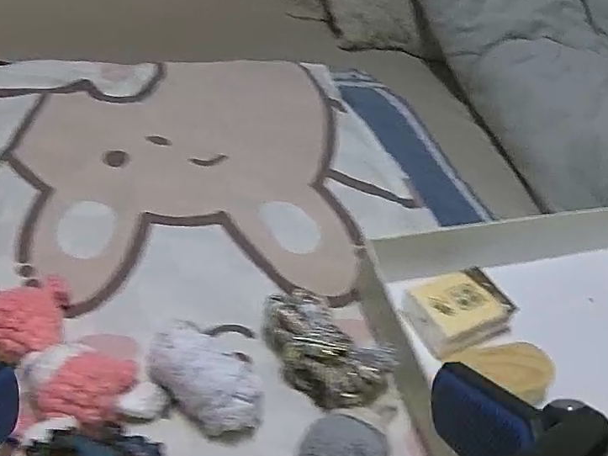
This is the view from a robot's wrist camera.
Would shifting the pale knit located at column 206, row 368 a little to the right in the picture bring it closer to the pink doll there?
no
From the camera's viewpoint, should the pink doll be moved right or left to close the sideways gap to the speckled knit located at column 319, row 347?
right
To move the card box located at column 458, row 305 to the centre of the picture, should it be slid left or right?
left
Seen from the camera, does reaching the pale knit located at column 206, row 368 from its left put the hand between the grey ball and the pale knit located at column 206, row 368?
no
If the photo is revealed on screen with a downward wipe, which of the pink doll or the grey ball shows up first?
the pink doll
